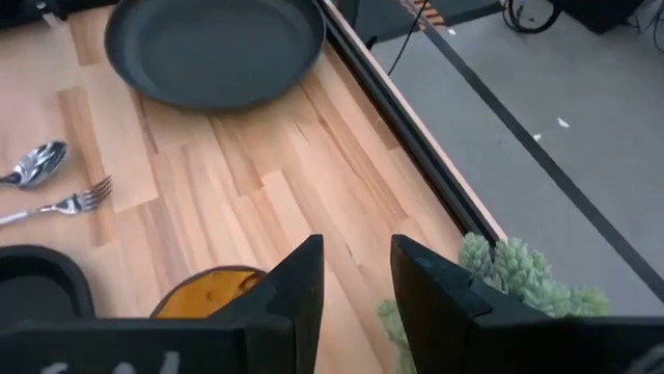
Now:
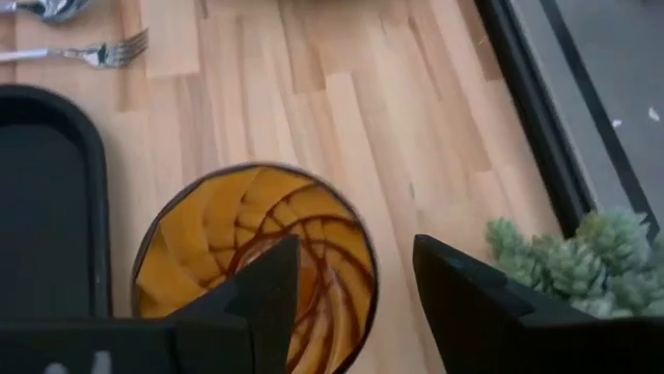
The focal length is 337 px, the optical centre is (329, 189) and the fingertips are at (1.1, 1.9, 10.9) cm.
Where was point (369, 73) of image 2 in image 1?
[296, 166]
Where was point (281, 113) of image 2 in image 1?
[231, 214]
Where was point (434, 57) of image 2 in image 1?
[344, 142]
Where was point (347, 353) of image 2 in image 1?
out of view
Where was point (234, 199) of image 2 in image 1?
[203, 297]
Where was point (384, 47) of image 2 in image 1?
[303, 144]
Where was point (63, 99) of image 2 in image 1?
[45, 248]
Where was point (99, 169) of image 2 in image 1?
[85, 300]
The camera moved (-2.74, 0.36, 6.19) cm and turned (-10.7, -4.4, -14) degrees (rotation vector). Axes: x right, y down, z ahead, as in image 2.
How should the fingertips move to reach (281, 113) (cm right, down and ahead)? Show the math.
In image 1: (231, 214)
Lens distortion: small
With the camera's turn undone = (231, 214) rotated by (10.7, 4.4, 14) degrees = (262, 130)
Disparity in x = 262 - 281 = -19 px
Pixels from centre = 262 - 329 = -67 px
Depth = (focal length · move right - pixels from centre · move ahead) / disparity = (337 · (-2.74) - (-67) · 6.19) / (-19) = (-923.38 - (-414.73)) / (-19) = -508.65 / (-19) = 26.8 cm
Right of the camera = (x - centre x) · depth / focal length = (281 - 329) · 26.8 / 337 = -3.8 cm
Down from the camera = (y - centre y) · depth / focal length = (113 - 189) · 26.8 / 337 = -6.0 cm
Offset = (right, down, depth) - fingertips = (-3.8, -6.0, 26.8) - (1.1, 1.9, 10.9) = (-4.9, -7.9, 15.9) cm
Between the fingers? no
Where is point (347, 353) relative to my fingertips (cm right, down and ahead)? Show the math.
In image 1: out of view, so can't triangulate
Estimated depth ≈ 12.4 cm
Right of the camera = (x - centre x) · depth / focal length = (347 - 329) · 12.4 / 337 = 0.7 cm
Down from the camera = (y - centre y) · depth / focal length = (353 - 189) · 12.4 / 337 = 6.0 cm
Offset = (right, down, depth) - fingertips = (0.7, 6.0, 12.4) - (1.1, 1.9, 10.9) = (-0.4, 4.1, 1.5) cm
Between the fingers? no
